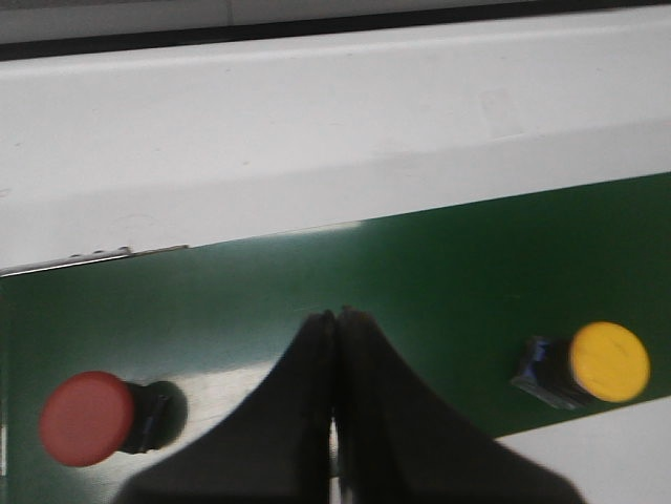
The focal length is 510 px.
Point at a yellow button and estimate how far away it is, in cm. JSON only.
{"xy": [609, 359], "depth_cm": 25.7}
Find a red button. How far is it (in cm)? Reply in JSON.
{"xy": [87, 414], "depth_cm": 23.6}
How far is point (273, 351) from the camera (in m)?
0.306
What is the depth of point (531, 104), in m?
0.464
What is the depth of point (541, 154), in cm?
44.6
